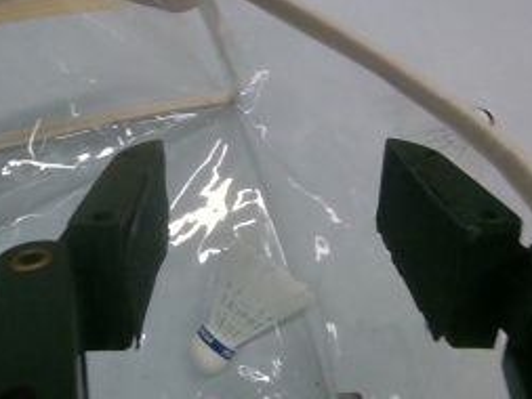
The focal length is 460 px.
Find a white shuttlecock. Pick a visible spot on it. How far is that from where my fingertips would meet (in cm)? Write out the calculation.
Where the fingertips would meet: at (268, 177), depth: about 11.4 cm
White shuttlecock: at (261, 297), depth: about 30.5 cm
Forward = object depth - fingertip depth = 30.5 - 11.4 = 19.1 cm
Right of the fingertips: about 1.2 cm
Down from the fingertips: about 9.3 cm
Distance = sqrt(forward^2 + right^2 + down^2) = sqrt(19.1^2 + 1.2^2 + 9.3^2) = 21.3 cm
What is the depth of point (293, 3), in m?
0.14
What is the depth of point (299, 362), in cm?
29.4
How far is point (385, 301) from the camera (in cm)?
32.2
